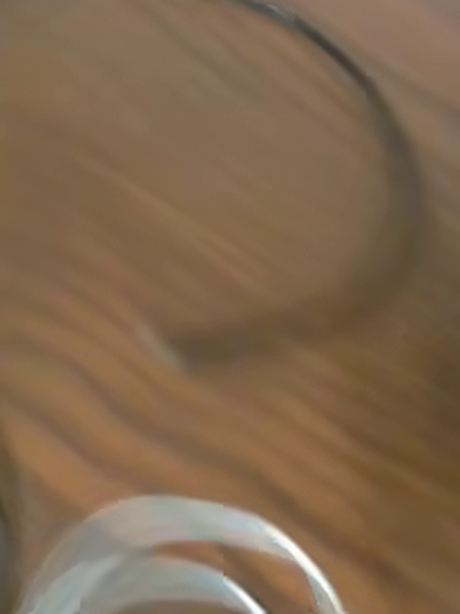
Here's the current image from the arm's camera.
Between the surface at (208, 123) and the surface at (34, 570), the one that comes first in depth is the surface at (34, 570).
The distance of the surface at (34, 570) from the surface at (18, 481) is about 34 millimeters.
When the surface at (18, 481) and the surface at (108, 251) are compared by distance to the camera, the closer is the surface at (18, 481).
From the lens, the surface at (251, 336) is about 296 millimeters away.
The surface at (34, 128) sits 323 millimeters from the camera.
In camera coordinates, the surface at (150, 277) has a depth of 301 millimeters.
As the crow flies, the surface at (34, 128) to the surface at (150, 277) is 87 millimeters.
